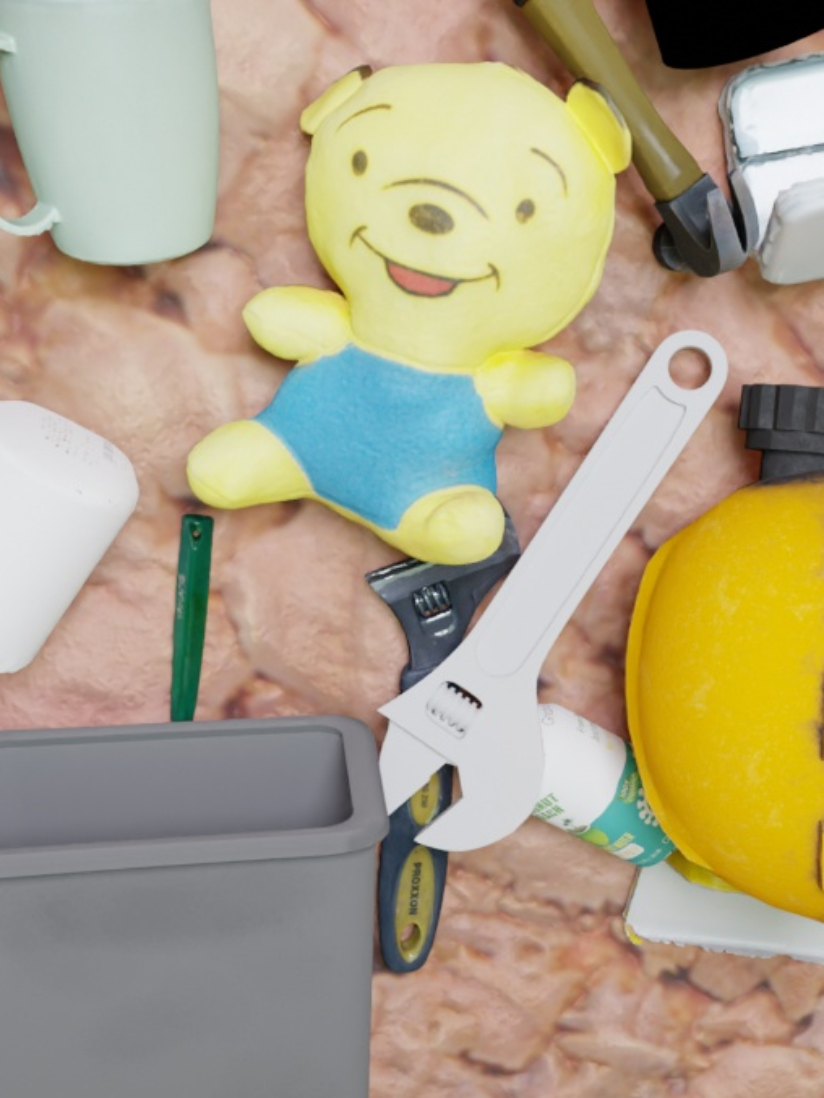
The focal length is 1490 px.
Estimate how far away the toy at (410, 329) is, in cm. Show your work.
Edges: (505, 64), (353, 522)
Actual size across the line of sight ≈ 20.6 cm
Size in pixels = √((505 − 353)² + (522 − 64)²) = 483 px
Depth = focal length × actual size / size in pixels = 1490 × 20.6 / 483 = 63.5 cm
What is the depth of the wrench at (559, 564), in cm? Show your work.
Edges: (677, 331), (444, 852)
Actual size across the line of sight ≈ 26.9 cm
Size in pixels = √((677 − 444)² + (852 − 331)²) = 571 px
Depth = focal length × actual size / size in pixels = 1490 × 26.9 / 571 = 70.2 cm
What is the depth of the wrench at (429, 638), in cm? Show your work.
Edges: (507, 518), (408, 973)
Actual size across the line of sight ≈ 23.3 cm
Size in pixels = √((507 − 408)² + (973 − 518)²) = 466 px
Depth = focal length × actual size / size in pixels = 1490 × 23.3 / 466 = 74.5 cm
